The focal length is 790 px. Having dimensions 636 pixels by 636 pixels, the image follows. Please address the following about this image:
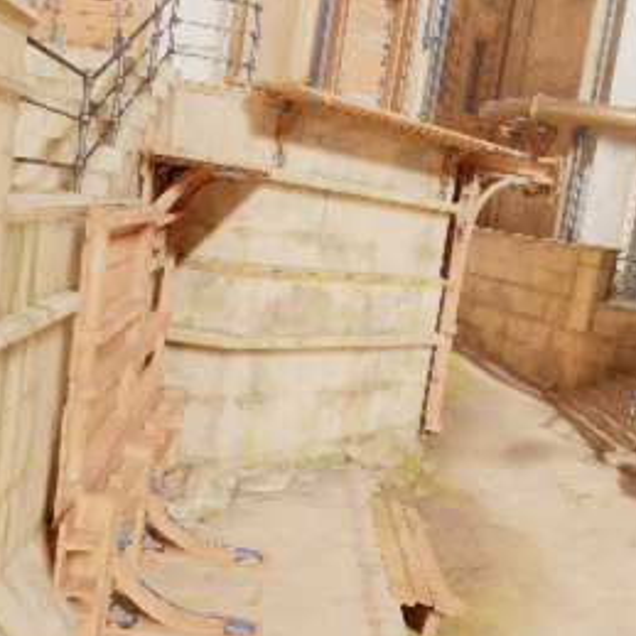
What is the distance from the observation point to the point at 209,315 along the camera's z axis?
10276 millimetres

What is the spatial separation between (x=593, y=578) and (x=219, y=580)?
4823 mm

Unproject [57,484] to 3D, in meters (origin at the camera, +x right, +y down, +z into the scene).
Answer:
(-2.07, 1.36, 6.78)

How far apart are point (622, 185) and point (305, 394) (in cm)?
1003

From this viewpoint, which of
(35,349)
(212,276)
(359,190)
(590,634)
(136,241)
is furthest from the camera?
(359,190)

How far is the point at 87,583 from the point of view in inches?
245

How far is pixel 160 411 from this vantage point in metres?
9.51

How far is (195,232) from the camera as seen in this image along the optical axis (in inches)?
402

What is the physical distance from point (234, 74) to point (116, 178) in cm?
631

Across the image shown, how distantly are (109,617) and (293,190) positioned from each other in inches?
226

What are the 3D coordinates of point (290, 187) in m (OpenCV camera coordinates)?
(-0.29, -1.72, 10.49)

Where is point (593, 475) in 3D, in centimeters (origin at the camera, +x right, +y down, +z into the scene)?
(449, 255, 1226)

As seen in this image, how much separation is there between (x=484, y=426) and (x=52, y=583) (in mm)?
9256

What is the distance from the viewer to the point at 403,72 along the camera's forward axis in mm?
14016

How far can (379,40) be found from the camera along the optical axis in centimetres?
1381

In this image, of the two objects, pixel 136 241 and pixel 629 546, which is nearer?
pixel 136 241

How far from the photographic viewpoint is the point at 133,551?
8.08 metres

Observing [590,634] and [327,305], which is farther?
[327,305]

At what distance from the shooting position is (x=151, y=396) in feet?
30.2

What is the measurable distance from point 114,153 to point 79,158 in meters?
0.86

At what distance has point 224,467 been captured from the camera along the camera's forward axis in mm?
10643

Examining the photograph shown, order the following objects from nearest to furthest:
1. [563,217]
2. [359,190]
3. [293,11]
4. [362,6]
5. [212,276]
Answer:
[212,276] < [359,190] < [293,11] < [362,6] < [563,217]

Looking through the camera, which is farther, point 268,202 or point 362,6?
point 362,6
